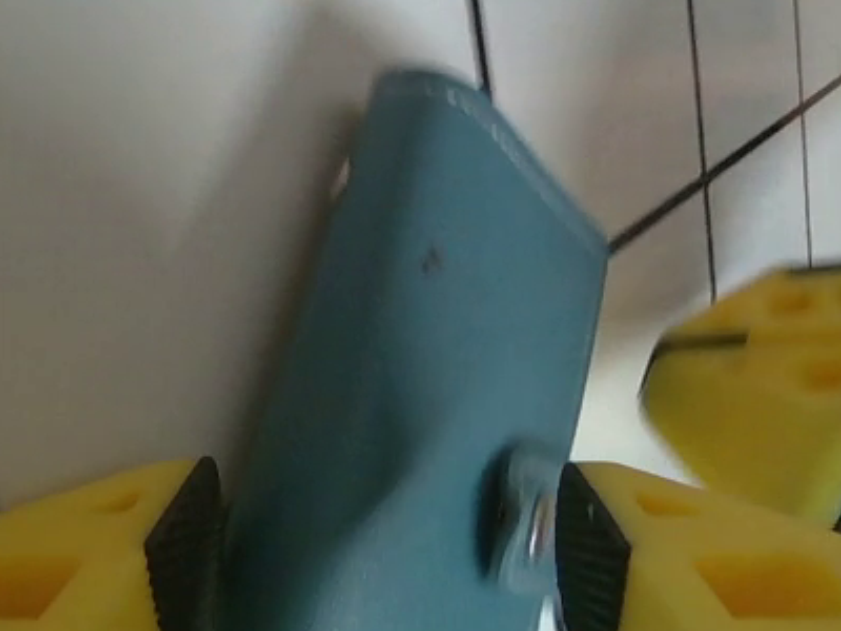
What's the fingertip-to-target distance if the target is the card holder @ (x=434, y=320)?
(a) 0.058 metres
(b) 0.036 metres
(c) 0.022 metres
c
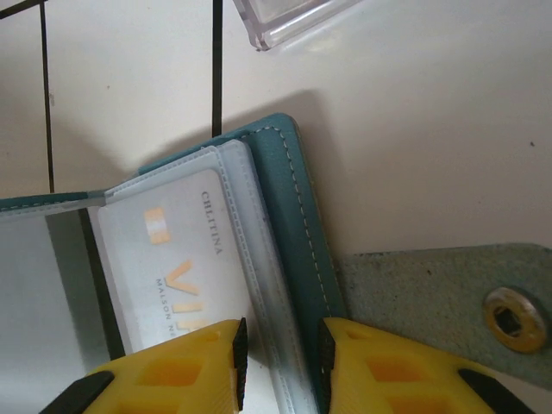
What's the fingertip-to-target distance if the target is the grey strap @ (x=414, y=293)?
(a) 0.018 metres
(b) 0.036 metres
b
